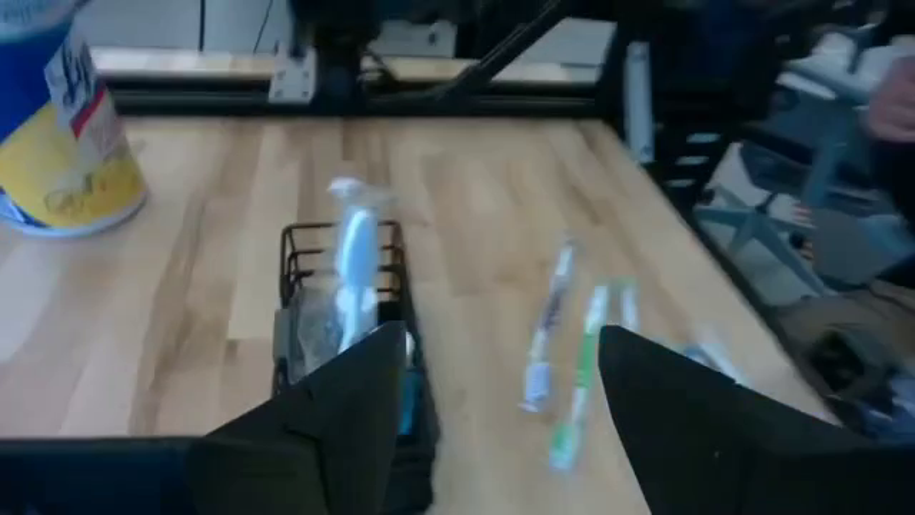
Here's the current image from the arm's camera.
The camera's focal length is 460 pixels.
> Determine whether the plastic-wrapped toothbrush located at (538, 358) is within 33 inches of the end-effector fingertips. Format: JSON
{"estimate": true}
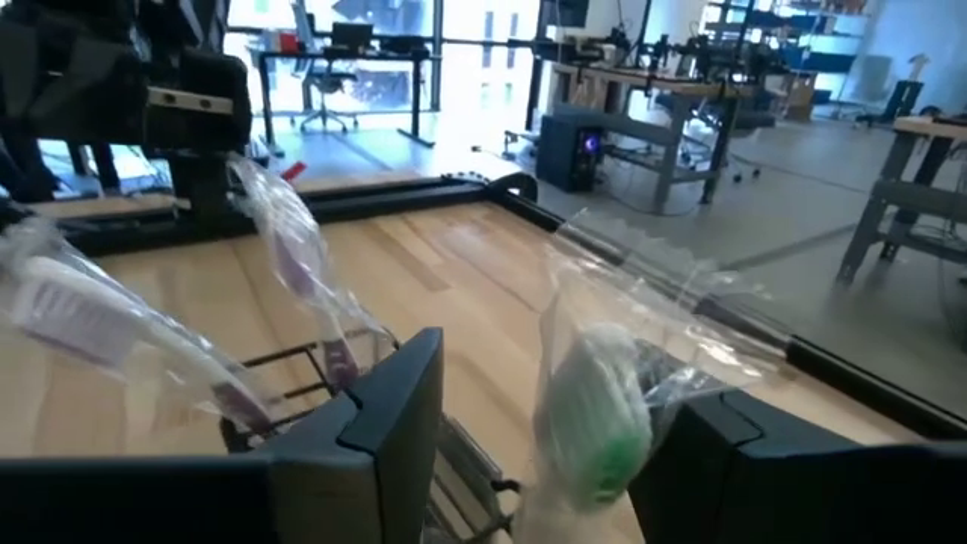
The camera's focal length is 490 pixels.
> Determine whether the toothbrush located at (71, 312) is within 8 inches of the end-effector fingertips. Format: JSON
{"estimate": true}
